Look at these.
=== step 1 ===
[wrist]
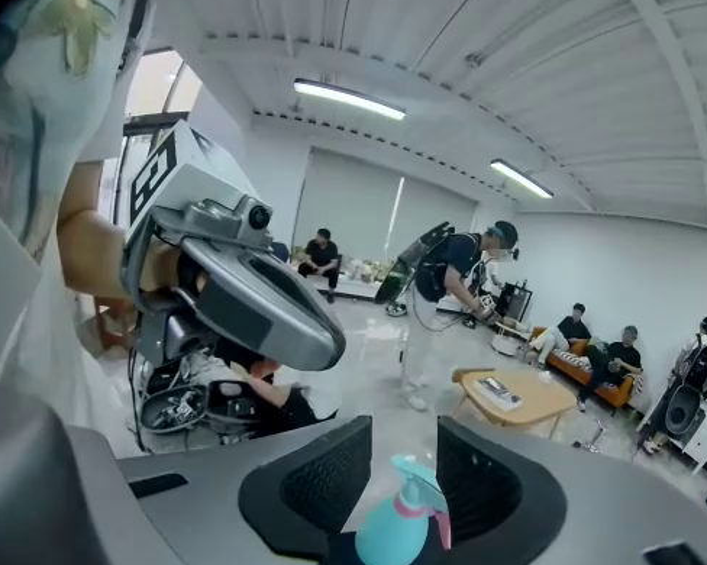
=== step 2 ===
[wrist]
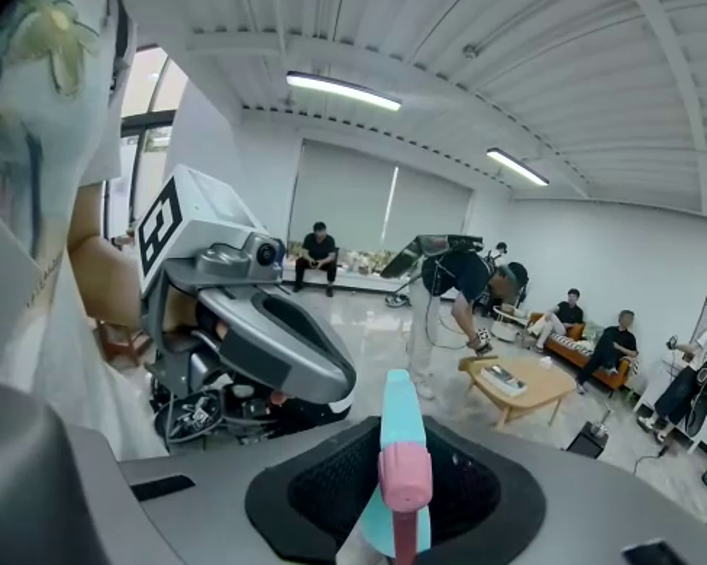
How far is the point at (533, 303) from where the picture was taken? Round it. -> approximately 3.1 m
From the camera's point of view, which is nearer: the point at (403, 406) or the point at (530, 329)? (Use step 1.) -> the point at (403, 406)
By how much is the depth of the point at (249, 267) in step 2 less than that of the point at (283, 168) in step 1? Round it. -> 3.4 m
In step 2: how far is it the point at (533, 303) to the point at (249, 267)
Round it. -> approximately 4.4 m
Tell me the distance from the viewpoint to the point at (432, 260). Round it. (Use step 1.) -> approximately 1.2 m
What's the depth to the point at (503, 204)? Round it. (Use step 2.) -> approximately 3.9 m
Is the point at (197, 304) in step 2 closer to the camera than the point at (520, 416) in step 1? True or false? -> true
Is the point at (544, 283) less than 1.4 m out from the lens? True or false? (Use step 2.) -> false
